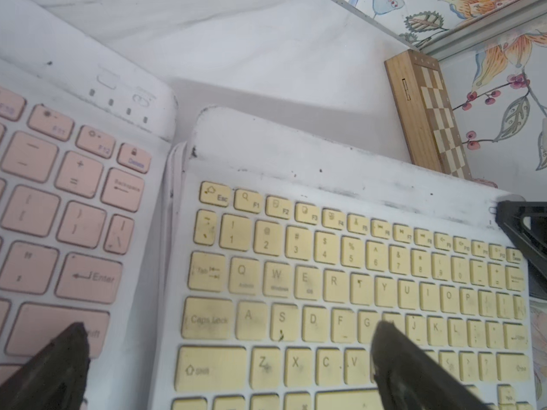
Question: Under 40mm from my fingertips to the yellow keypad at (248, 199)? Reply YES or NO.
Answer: NO

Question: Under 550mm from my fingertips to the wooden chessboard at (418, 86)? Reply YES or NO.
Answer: YES

